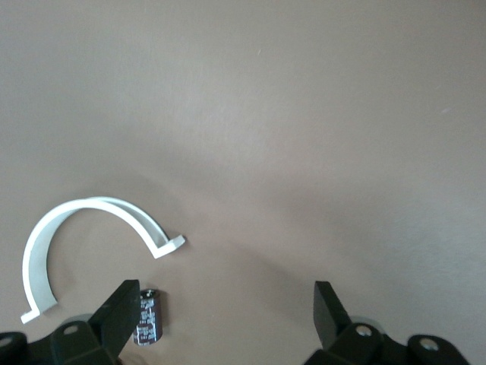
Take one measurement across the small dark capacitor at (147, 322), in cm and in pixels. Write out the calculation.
Real size ≈ 5.3 cm
Edges: (147, 289), (147, 344)
Size in pixels = 344 - 289 = 55 px
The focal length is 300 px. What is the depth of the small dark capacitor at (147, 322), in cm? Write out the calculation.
Distance = focal length · real size / size in pixels = 300 · 5.3 / 55 = 28.9 cm
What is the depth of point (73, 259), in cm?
32.7
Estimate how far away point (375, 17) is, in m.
0.263
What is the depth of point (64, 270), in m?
0.329
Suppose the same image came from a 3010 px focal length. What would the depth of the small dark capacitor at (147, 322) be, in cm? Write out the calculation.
Distance = focal length · real size / size in pixels = 3010 · 5.3 / 55 = 290.1 cm
